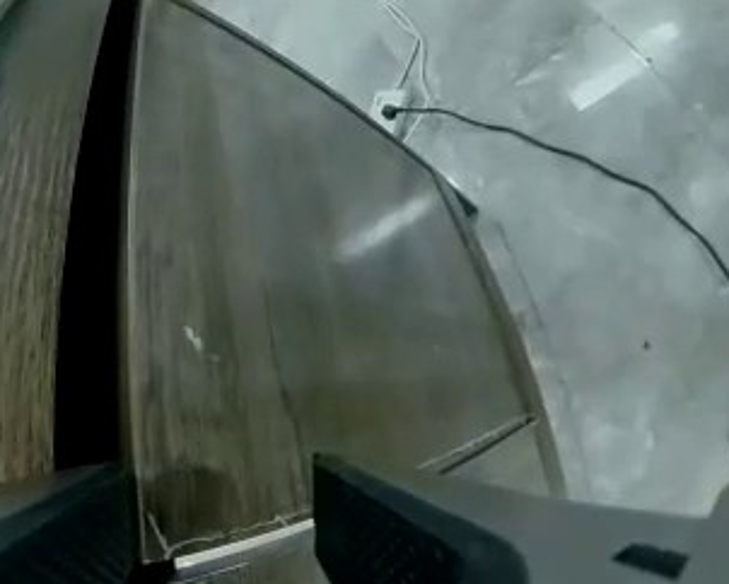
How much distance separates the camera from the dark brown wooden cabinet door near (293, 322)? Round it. About 18 centimetres.
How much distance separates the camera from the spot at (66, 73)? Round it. About 11 centimetres.
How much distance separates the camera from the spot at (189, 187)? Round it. About 15 centimetres.
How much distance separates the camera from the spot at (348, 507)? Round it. About 8 centimetres.
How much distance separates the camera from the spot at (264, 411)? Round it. About 14 centimetres.
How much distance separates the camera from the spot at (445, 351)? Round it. About 31 centimetres.
